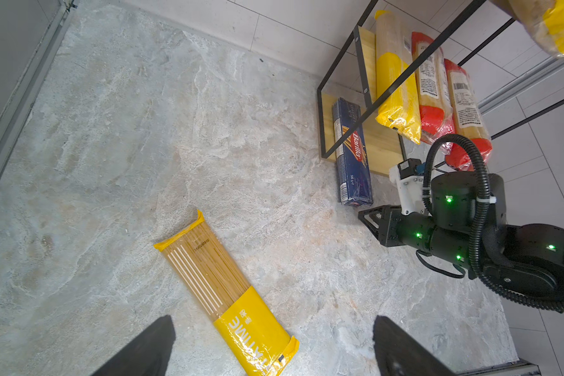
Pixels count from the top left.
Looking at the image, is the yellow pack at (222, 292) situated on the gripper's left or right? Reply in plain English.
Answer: For alignment with the yellow pack at (222, 292), the direction of travel is left.
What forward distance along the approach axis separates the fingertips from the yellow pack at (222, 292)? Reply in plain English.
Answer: Projected onto the approach axis, the distance from the fingertips to the yellow pack at (222, 292) comes to 17.7 cm.
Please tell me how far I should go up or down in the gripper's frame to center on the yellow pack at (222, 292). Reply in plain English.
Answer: The gripper's vertical error to the yellow pack at (222, 292), expressed in its own frame, is 18.4 cm down.
